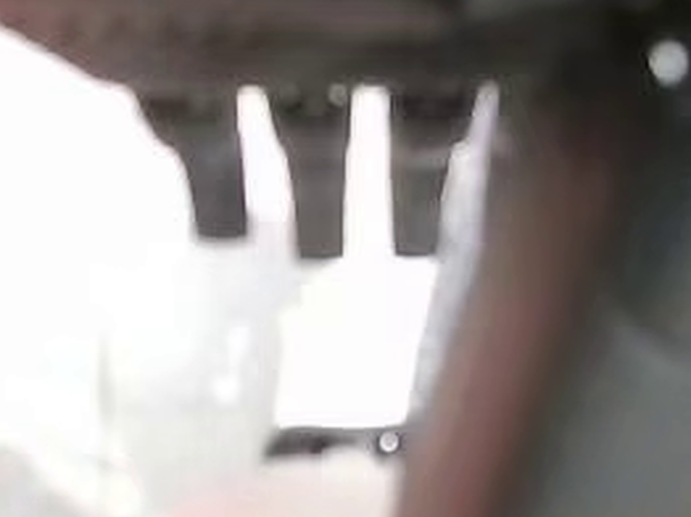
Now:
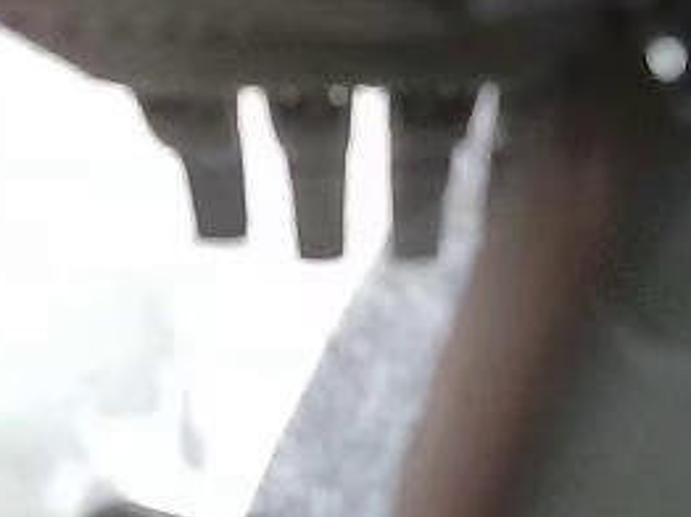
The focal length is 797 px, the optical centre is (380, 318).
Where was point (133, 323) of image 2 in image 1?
[260, 261]
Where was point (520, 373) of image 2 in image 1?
on the gripper
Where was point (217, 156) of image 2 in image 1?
on the gripper
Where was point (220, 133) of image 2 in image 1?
on the gripper
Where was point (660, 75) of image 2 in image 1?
on the gripper
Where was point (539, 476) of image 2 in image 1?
on the gripper
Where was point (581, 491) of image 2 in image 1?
on the gripper
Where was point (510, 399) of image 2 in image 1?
on the gripper
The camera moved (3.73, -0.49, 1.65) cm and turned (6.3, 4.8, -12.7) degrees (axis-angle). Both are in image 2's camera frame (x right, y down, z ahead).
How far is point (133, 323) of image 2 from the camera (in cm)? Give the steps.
Match in image 1: (260, 261)
Lens distortion: small
Corrected for the turn = (260, 261) rotated by (-6.3, -4.8, 12.7) degrees = (198, 315)
Parallax in x = 198 - 133 = 65 px
Pixels from centre = 198 - 380 = -182 px
Depth = (focal length × move right - pixels from centre × move ahead) / parallax = (797 × 3.73 - (-182) × 1.65) / 65 = (2972.81 - (-300.3)) / 65 = 3273.11 / 65 = 50.4 cm
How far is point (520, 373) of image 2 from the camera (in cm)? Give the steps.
Match in image 1: it moves with the camera, so can't triangulate
Estimated depth ≈ 6.1 cm
